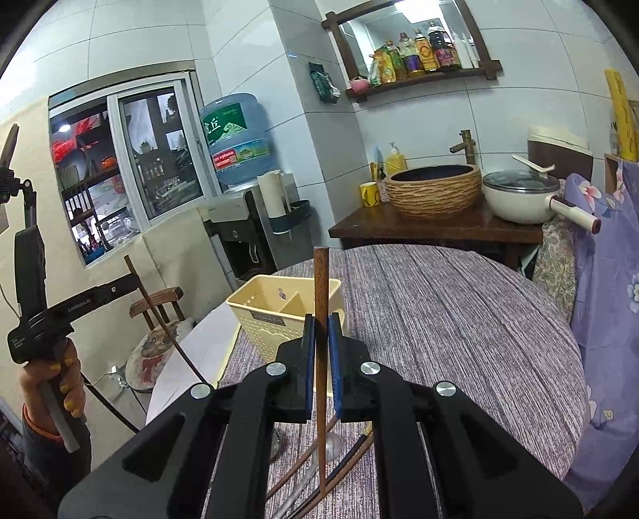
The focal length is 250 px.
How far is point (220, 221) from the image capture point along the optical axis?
39.78 inches

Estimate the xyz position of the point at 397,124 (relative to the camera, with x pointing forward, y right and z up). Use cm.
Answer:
(101.3, 37.1, 63.8)

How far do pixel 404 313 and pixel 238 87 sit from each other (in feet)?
3.970

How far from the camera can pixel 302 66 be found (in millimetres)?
800

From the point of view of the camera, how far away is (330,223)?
1.040 m

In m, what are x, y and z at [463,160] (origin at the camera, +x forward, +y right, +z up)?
(0.908, 0.645, 0.438)

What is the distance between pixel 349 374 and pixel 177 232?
1107mm

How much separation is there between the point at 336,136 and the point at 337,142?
0.031m

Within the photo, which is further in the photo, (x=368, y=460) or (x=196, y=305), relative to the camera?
(x=196, y=305)

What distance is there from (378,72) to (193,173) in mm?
995

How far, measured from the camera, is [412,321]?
39.1cm

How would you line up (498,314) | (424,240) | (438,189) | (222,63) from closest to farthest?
(498,314)
(438,189)
(424,240)
(222,63)

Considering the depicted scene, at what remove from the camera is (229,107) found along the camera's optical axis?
30.79 inches

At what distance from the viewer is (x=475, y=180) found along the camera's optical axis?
66.9 centimetres

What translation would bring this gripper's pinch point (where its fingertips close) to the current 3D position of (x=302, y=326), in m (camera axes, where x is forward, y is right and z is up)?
(0.110, -0.019, -0.032)

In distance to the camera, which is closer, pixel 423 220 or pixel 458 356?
pixel 458 356

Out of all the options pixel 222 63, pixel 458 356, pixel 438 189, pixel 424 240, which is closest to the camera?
pixel 458 356

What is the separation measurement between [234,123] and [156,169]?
1.502 ft

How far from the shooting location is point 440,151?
956mm

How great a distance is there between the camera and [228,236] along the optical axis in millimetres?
1041

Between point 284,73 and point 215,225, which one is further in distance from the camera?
point 215,225

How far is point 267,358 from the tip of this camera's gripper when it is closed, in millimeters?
251

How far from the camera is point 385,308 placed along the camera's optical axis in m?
0.439

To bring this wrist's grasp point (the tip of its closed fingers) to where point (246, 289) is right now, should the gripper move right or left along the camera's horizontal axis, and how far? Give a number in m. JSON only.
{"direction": "left", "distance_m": 0.103}

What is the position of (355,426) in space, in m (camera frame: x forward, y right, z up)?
(0.247, 0.043, -0.207)

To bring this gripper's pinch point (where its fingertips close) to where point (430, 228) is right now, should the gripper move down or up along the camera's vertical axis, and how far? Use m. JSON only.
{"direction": "up", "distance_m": 0.131}

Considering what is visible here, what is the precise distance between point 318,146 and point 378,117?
40.4 cm
